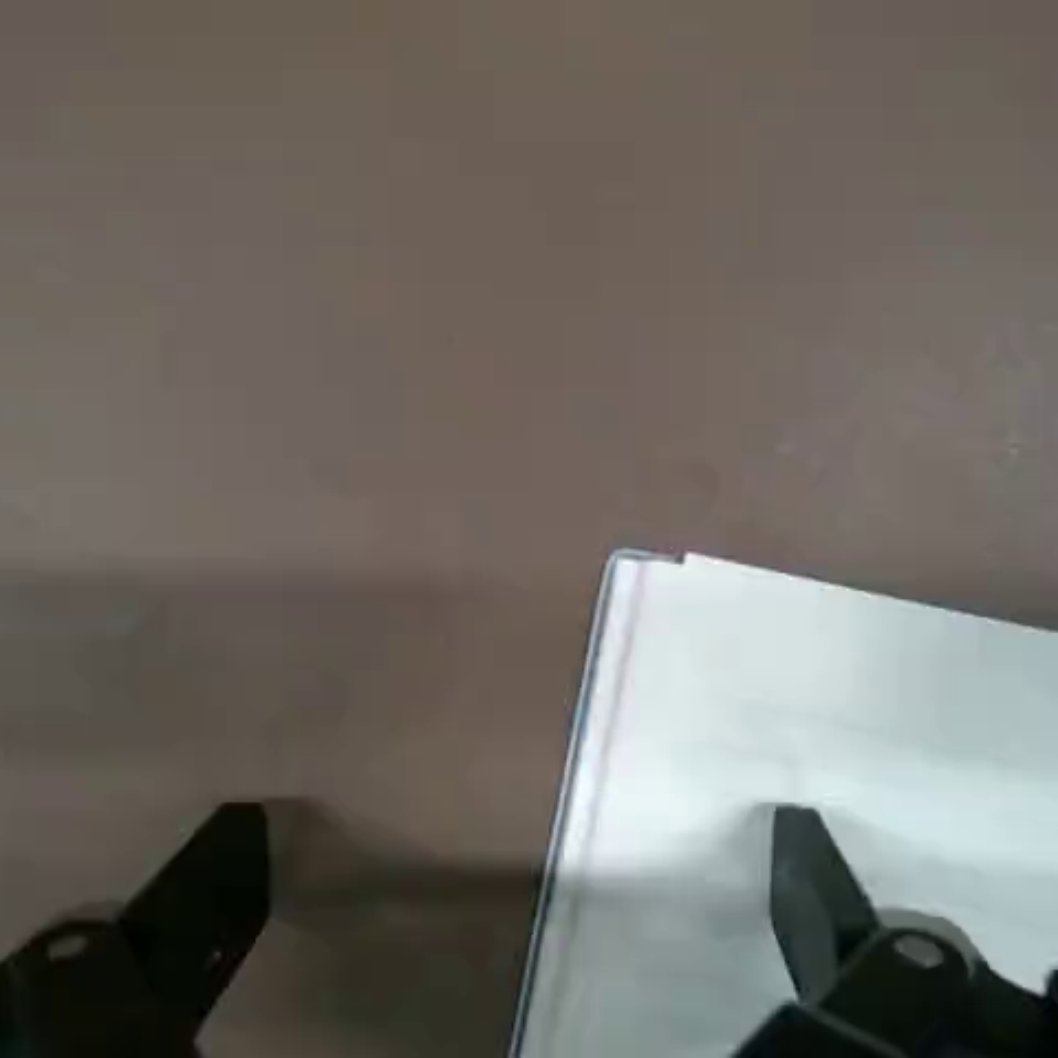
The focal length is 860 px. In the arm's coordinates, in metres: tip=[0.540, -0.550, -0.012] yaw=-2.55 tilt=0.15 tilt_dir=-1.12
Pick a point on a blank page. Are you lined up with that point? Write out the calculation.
Blank page: pixel (1045, 792)
Where the gripper would land: (522, 818)
Offset right in the image ≈ 0.087 m
Offset up in the image ≈ 0.009 m
Image right, in the arm's axes = (cos(yaw), sin(yaw)) = (cos(-2.55), sin(-2.55)) = (-0.830, -0.558)
Image up, in the arm's axes = (-sin(yaw), cos(yaw)) = (0.558, -0.830)
Move = offset right × image right + offset up × image up = 0.087 × (-0.830, -0.558) + 0.009 × (0.558, -0.830) = (-0.067, -0.056) m
Target = tip + move = (0.540, -0.550) + (-0.067, -0.056) = (0.473, -0.606) m
Length of the move = √((-0.067)² + (-0.056)²) = 0.087 m
Lined up (within 0.02 m)? 0.087 ≥ 0.02, so no
